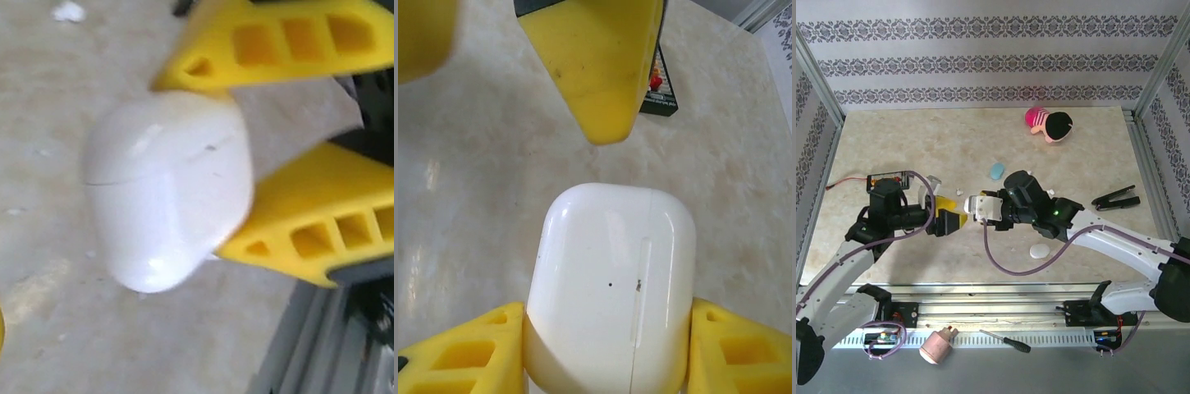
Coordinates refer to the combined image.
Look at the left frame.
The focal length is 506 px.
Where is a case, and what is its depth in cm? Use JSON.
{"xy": [168, 189], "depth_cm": 10.9}
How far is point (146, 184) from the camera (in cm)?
10.5
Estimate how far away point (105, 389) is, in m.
0.284
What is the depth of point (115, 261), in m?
0.109
